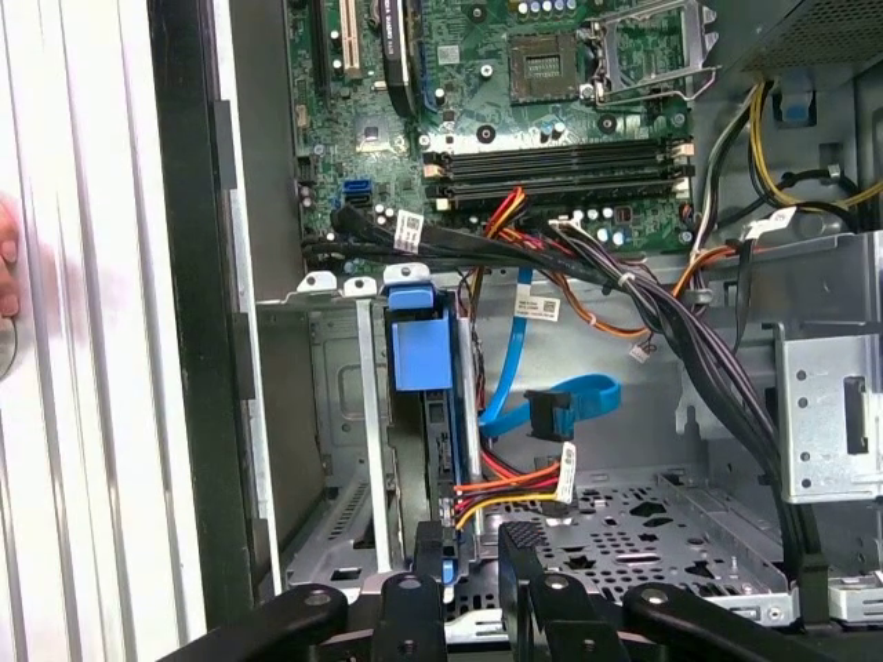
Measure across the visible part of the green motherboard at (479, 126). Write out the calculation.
Physical size ≈ 24.3 cm
Edges: (294, 126), (689, 126)
Apparent size = 689 − 294 = 395 px
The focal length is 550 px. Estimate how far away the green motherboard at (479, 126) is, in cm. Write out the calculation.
Depth = focal length × physical size ÷ apparent size = 550 × 24.3 ÷ 395 = 33.8 cm
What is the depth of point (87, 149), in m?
0.37
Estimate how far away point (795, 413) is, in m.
0.20
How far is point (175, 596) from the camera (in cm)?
37.9
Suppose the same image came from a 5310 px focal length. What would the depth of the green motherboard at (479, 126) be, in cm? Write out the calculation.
Depth = focal length × physical size ÷ apparent size = 5310 × 24.3 ÷ 395 = 326.7 cm
